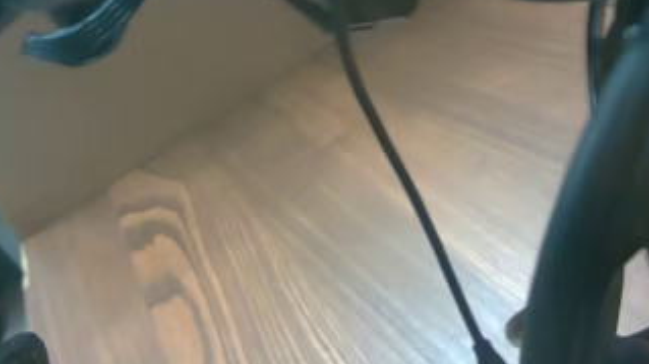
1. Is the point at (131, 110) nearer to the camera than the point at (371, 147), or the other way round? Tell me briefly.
The point at (371, 147), it seems.
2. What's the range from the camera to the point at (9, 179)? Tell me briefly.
938 millimetres from the camera.
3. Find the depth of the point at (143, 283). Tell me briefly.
The point at (143, 283) sits about 769 millimetres away.
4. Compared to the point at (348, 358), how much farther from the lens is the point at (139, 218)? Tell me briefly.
I'd say 324 millimetres.
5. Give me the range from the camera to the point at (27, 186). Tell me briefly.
952 millimetres, roughly.
